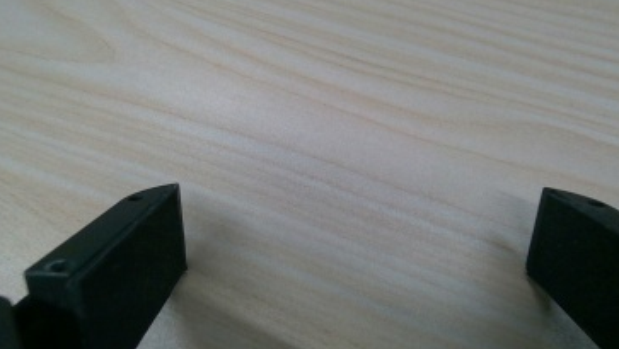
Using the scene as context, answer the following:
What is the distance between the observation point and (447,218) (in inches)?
4.10

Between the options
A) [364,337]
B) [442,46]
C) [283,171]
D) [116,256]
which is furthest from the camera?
[442,46]

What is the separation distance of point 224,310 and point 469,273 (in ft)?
0.21

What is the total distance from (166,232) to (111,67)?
88 millimetres

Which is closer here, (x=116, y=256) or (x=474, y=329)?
(x=116, y=256)

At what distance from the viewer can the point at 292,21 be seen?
141 millimetres

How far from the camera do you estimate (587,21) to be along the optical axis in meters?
0.14

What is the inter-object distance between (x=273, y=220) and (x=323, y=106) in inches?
1.66

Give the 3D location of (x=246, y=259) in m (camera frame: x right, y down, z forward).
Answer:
(-0.017, 0.023, 0.101)

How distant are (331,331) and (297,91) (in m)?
0.08

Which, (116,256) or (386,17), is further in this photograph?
(386,17)

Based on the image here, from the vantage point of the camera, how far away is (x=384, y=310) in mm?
94

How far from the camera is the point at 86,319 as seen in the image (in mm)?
52

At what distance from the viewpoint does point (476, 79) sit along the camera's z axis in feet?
0.41

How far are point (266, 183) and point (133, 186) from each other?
40 millimetres

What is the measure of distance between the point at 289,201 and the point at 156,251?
0.04 meters

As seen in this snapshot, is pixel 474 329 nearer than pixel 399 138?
Yes

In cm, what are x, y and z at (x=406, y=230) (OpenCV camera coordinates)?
(2.7, 1.6, 10.3)

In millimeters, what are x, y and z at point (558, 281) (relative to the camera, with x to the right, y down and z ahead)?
(52, 23, 76)

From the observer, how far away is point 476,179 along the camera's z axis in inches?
4.30

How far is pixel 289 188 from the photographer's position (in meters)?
0.11

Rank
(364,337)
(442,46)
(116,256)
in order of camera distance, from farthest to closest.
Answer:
(442,46) → (364,337) → (116,256)

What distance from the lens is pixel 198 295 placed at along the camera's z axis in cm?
9.7
